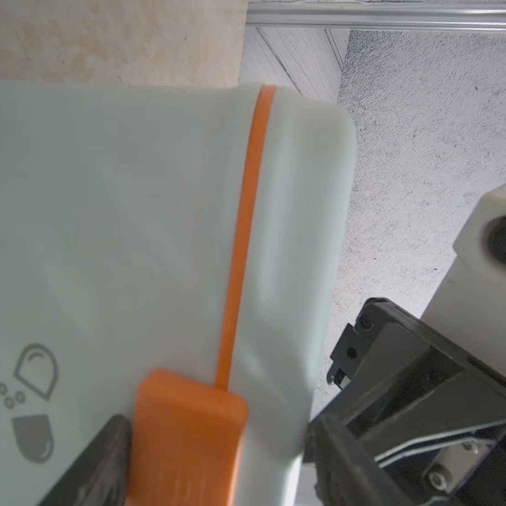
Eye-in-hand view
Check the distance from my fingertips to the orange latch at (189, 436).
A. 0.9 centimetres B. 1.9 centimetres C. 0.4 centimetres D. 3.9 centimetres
B.
